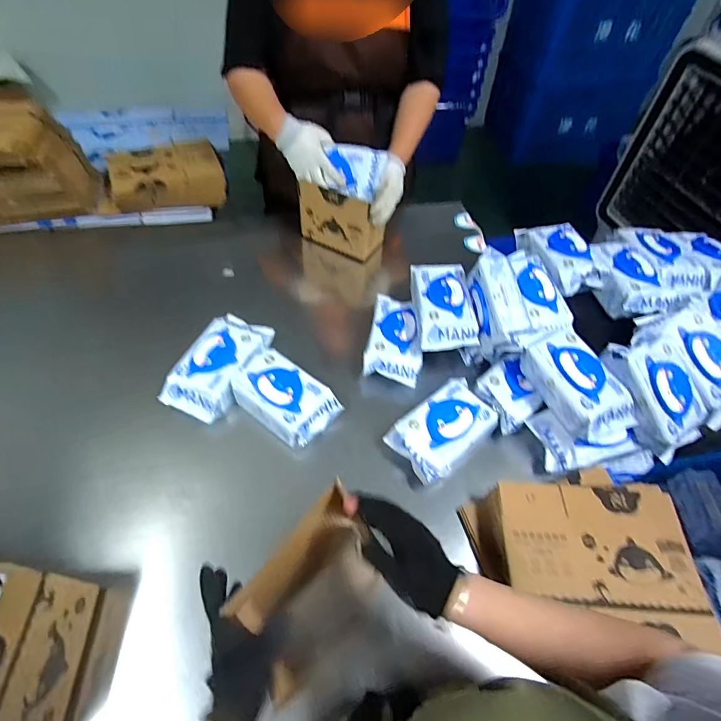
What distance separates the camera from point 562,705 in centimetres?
23.5

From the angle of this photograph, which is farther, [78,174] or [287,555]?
[78,174]

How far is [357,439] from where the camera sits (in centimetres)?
82.7

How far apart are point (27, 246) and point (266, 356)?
0.93 metres

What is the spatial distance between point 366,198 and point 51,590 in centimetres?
93.6

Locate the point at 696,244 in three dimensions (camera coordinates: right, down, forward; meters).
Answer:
(0.837, -0.290, 1.022)

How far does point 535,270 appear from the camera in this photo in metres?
0.87

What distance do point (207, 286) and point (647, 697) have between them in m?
1.43

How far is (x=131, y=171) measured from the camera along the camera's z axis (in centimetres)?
119.8

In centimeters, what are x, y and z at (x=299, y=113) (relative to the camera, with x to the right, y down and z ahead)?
(-16.4, -66.2, 109.8)

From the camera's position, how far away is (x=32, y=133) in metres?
0.98

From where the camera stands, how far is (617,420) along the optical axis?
0.72m

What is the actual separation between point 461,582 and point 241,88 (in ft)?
3.69

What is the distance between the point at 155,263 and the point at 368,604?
1.17 m

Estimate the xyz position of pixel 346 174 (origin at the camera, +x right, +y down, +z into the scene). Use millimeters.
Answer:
(-34, -447, 985)

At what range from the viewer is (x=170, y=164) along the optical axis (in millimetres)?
1211

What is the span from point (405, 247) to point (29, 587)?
129.0cm

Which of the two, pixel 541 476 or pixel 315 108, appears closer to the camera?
pixel 541 476

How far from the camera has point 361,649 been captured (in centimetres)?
56.8

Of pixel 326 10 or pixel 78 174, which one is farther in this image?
pixel 78 174

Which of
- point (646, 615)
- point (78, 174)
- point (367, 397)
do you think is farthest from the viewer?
point (78, 174)

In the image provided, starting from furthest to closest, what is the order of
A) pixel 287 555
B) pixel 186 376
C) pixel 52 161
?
pixel 52 161 → pixel 186 376 → pixel 287 555

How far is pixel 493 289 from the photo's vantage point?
78.2 cm
